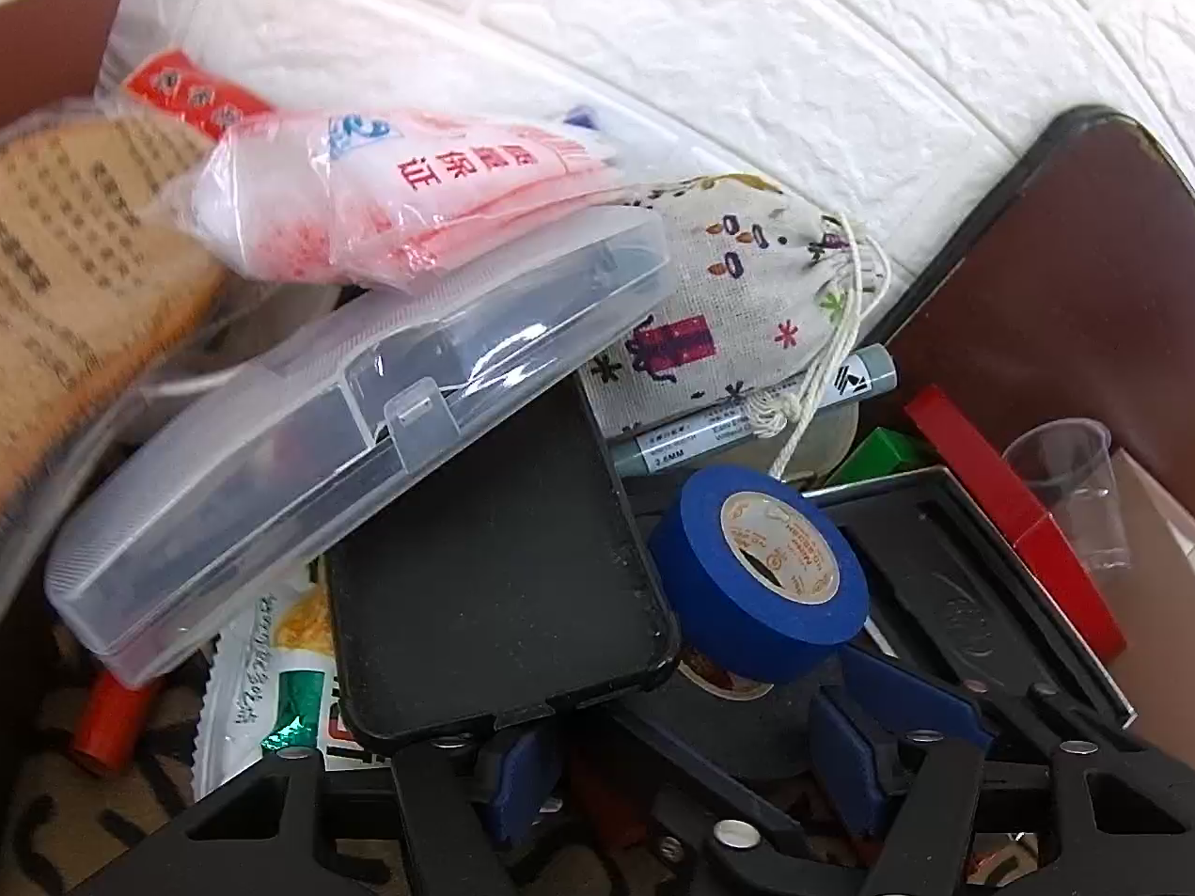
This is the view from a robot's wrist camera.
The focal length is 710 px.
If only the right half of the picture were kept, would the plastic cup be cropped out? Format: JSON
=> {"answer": "no"}
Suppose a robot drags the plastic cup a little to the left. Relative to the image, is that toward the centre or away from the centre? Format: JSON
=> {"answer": "toward the centre"}
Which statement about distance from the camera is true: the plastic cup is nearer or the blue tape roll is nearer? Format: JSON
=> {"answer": "the blue tape roll is nearer"}
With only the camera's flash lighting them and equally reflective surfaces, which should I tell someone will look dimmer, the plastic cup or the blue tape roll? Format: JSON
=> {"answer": "the plastic cup"}
